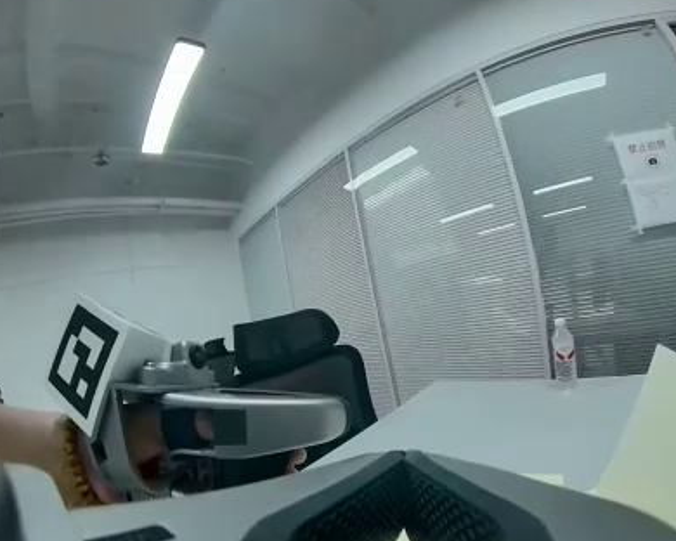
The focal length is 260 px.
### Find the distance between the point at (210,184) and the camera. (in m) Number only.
3.43

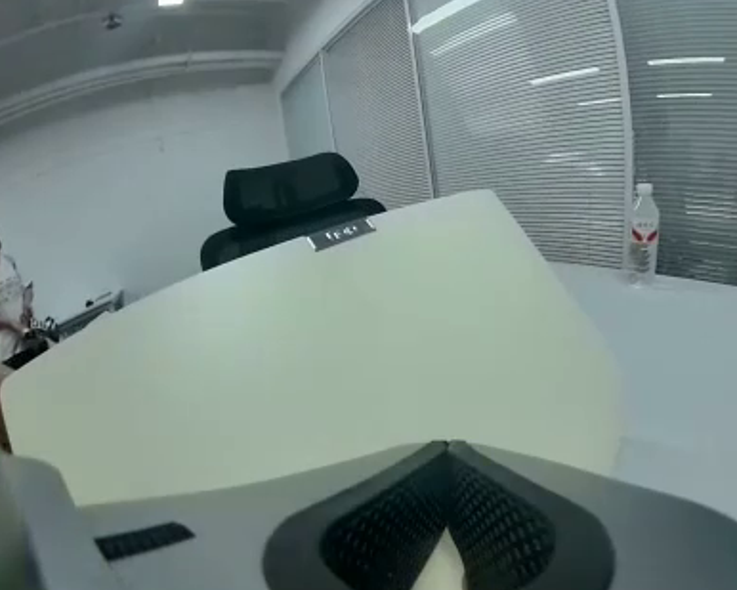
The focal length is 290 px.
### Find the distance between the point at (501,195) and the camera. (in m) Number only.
1.26

